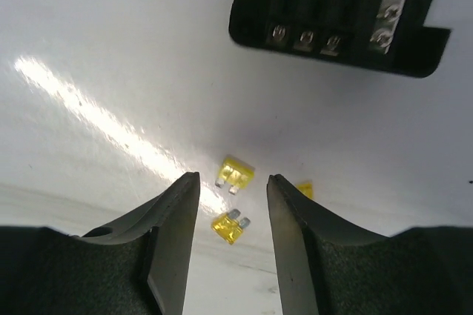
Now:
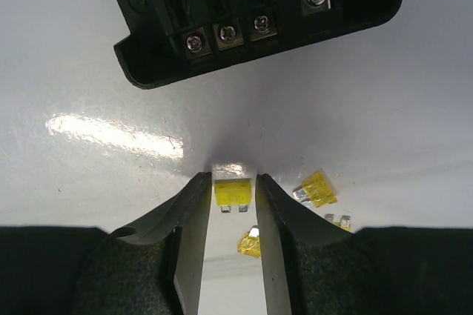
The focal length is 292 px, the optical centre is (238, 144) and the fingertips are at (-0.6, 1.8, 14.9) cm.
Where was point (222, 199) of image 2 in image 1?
[222, 173]
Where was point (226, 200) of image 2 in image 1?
[225, 176]
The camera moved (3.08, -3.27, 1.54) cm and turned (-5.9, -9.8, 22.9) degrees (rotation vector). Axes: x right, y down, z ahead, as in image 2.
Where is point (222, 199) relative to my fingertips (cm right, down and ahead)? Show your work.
Match in image 1: (222, 173)
Lens distortion: small
Corrected for the turn = (222, 173) rotated by (5.9, 9.8, -22.9) degrees = (277, 138)
Disparity in y = 138 - 199 = -61 px
Pixels from centre = 138 - 144 = -6 px
Depth = (focal length * move down - pixels from centre * move ahead) / disparity = (292 * (-3.27) - (-6) * 1.54) / (-61) = (-954.84 - (-9.24)) / (-61) = -945.6 / (-61) = 15.5 cm
Right of the camera = (x - centre x) * depth / focal length = (222 - 238) * 15.5 / 292 = -0.8 cm
Down from the camera = (y - centre y) * depth / focal length = (199 - 144) * 15.5 / 292 = 2.9 cm
Offset = (right, down, depth) - fingertips = (-0.8, 2.9, 15.5) - (-0.6, 1.8, 14.9) = (-0.2, 1.1, 0.6) cm
Between the fingers? maybe
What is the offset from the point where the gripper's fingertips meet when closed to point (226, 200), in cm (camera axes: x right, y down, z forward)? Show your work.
Match in image 1: (225, 176)
Lens distortion: small
Corrected for the turn = (225, 176) rotated by (5.9, 9.8, -22.9) degrees = (281, 139)
Disparity in y = 139 - 200 = -61 px
Pixels from centre = 139 - 144 = -5 px
Depth = (focal length * move down - pixels from centre * move ahead) / disparity = (292 * (-3.27) - (-5) * 1.54) / (-61) = (-954.84 - (-7.7)) / (-61) = -947.14 / (-61) = 15.5 cm
Right of the camera = (x - centre x) * depth / focal length = (226 - 238) * 15.5 / 292 = -0.6 cm
Down from the camera = (y - centre y) * depth / focal length = (200 - 144) * 15.5 / 292 = 3.0 cm
Offset = (right, down, depth) - fingertips = (-0.6, 3.0, 15.5) - (-0.6, 1.8, 14.9) = (0.0, 1.2, 0.6) cm
Between the fingers? maybe
